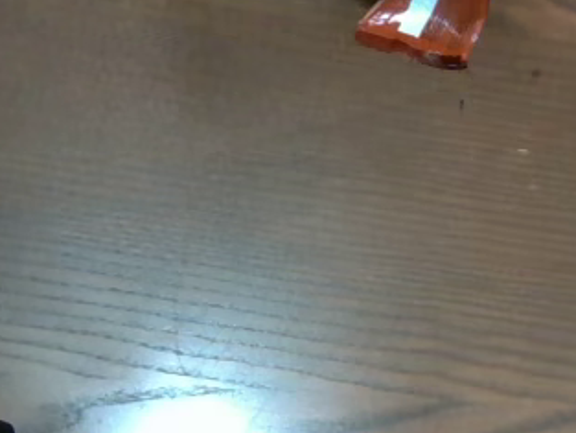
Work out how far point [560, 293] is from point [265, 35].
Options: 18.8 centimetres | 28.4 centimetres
18.8 centimetres
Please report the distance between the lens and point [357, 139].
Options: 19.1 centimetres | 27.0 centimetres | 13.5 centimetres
27.0 centimetres
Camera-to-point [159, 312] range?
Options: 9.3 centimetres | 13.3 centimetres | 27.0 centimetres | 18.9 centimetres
27.0 centimetres
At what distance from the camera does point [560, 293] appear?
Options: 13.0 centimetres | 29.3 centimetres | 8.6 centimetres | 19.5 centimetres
29.3 centimetres
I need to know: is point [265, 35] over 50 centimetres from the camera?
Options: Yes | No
No
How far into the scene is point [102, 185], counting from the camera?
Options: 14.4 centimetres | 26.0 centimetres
26.0 centimetres
